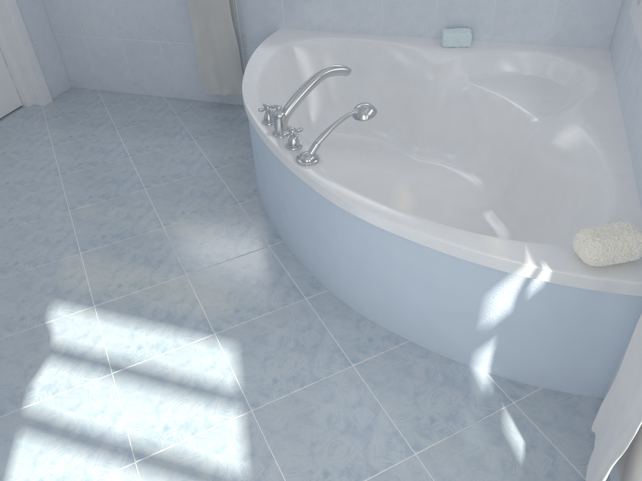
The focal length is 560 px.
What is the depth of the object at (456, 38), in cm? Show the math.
Edge pixels: (441, 37), (472, 37)
Actual size ≈ 13.8 cm
Size in the image = 472 − 441 = 31 px
Distance from the camera = focal length × actual size ÷ size in the image = 560 × 13.8 ÷ 31 = 249.3 cm
